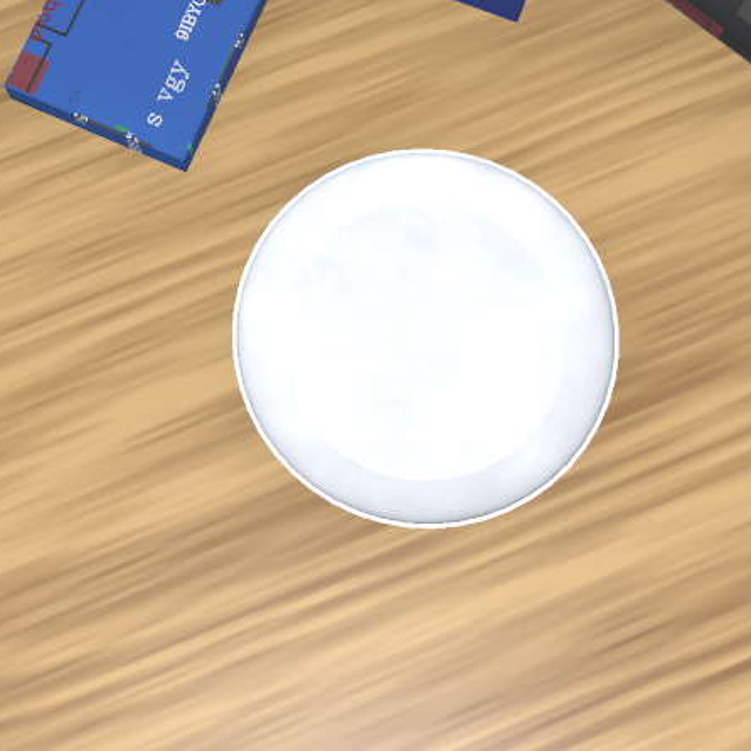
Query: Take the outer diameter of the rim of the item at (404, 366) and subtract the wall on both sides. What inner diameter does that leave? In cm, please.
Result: 12.7
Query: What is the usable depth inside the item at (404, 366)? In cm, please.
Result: 0.8
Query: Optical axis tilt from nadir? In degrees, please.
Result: 10
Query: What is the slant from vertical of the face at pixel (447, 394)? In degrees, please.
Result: 90
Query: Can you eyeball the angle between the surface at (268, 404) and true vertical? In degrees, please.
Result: 65
